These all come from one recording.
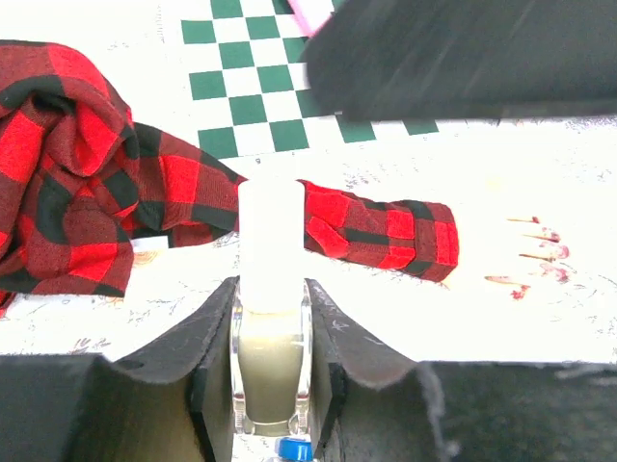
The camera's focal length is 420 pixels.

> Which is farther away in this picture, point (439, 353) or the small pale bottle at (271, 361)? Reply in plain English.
Point (439, 353) lies farther out.
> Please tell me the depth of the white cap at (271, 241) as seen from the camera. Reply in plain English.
Looks like 0.096 m.
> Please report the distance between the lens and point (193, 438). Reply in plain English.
0.063 m, roughly.
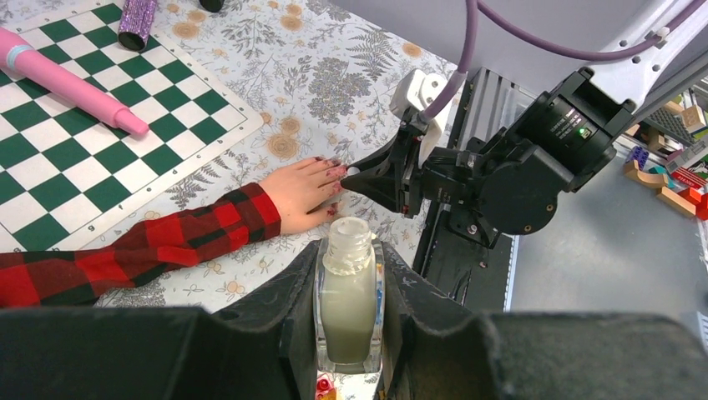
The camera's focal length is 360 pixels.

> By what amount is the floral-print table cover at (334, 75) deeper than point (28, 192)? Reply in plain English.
Approximately 0.223 m.
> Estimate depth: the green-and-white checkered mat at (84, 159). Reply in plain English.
It's 0.433 m away.
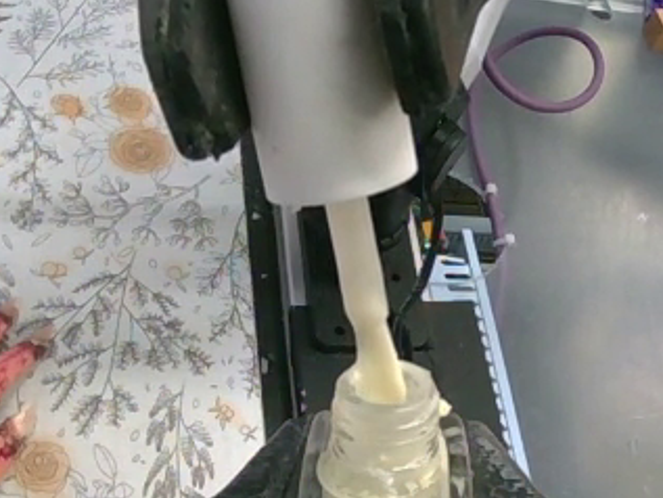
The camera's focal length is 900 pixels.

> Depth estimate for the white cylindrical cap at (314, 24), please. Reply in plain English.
It's roughly 0.085 m from the lens.
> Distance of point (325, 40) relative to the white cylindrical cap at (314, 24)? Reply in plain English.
About 0.002 m, straight-line.
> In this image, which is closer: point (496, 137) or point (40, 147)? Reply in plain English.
That would be point (40, 147).
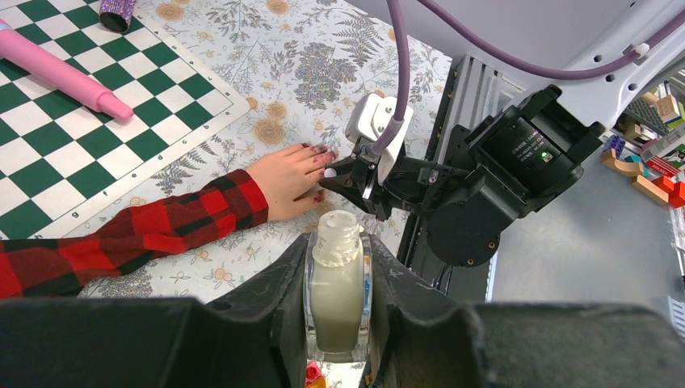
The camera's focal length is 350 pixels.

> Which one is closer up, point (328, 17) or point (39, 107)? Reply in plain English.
Going with point (39, 107).
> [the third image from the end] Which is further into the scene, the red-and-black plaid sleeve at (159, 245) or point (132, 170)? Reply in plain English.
Point (132, 170), I'd say.
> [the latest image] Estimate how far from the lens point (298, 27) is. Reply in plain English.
It's roughly 0.621 m from the lens.
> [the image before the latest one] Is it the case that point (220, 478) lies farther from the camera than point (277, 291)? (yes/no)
no
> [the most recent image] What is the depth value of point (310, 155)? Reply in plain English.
It's 0.478 m away.
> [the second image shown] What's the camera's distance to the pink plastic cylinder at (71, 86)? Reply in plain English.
It's about 0.441 m away.
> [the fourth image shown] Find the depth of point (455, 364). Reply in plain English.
About 0.040 m from the camera.
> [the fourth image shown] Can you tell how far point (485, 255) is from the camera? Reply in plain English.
Its depth is about 0.270 m.
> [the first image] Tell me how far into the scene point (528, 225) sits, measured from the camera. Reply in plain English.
Its depth is about 0.412 m.
